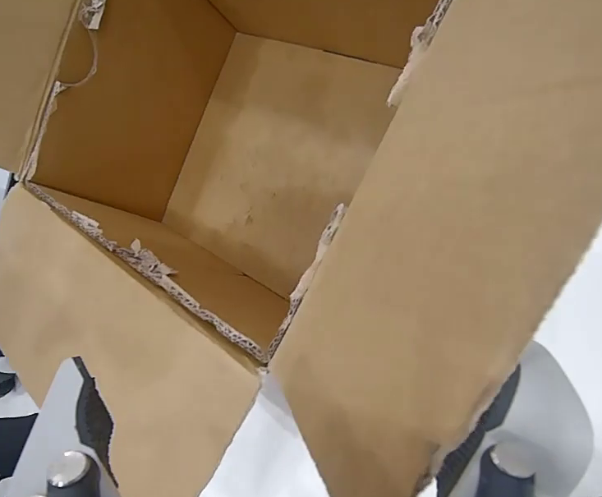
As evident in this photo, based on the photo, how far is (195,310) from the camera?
0.23 metres

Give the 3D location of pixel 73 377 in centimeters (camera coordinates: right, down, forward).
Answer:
(-6.1, 3.5, 10.1)

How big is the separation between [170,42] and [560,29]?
0.39 meters

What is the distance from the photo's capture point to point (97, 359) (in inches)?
9.64

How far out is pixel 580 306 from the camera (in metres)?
0.27

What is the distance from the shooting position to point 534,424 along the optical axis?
7.4cm

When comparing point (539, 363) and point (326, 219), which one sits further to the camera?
point (326, 219)

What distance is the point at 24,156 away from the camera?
356mm

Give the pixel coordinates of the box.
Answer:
[508,131]

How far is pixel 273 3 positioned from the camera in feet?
1.17

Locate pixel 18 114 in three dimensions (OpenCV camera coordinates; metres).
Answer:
(-0.238, -0.112, 0.347)

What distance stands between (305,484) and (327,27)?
0.40 meters

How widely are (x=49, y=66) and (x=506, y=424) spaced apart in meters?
0.42

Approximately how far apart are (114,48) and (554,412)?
16.71 inches

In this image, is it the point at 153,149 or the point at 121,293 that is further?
the point at 153,149

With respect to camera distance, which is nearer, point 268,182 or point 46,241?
point 46,241

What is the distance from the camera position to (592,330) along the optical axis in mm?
260

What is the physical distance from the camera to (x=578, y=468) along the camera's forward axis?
7.1cm
